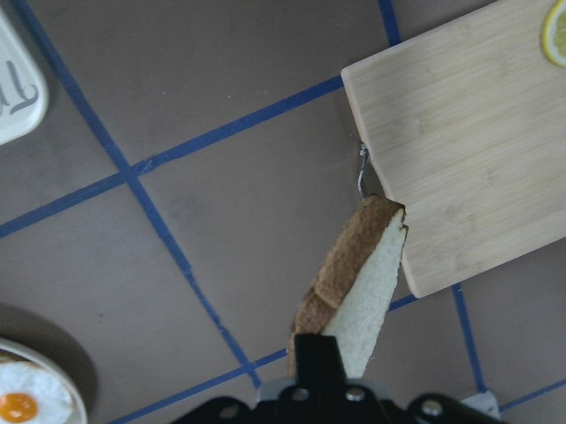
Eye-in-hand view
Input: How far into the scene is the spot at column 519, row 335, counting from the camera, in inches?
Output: approximately 18.8 in
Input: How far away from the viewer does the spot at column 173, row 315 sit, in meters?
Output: approximately 0.395 m
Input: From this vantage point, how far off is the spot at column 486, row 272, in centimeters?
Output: approximately 43.1 cm
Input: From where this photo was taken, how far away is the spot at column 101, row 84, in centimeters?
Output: approximately 30.1 cm
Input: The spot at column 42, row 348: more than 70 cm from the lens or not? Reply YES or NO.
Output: NO
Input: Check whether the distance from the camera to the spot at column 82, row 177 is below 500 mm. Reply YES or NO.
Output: YES
